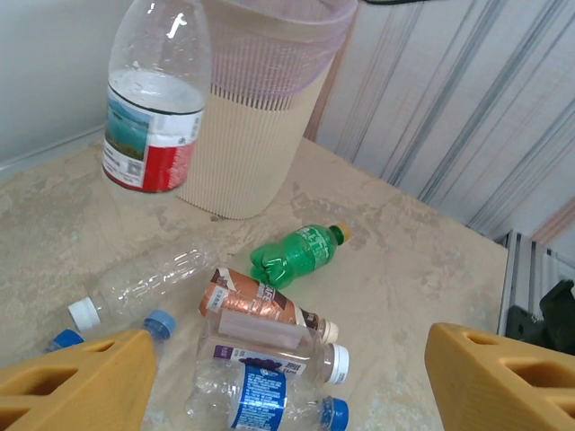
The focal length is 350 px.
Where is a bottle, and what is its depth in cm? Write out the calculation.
Location: (282, 260)
Edge pixels: (291, 234), (310, 271)
Size in pixels = sqrt((310 - 291)^2 + (271 - 234)^2) = 42 px
True size ≈ 5.6 cm
Depth = focal length * true size / size in pixels = 350 * 5.6 / 42 = 46.7 cm
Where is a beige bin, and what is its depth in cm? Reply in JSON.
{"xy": [272, 57], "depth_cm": 35.3}
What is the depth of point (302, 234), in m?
0.471
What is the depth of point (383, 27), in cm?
64.3
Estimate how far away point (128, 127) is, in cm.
22.6
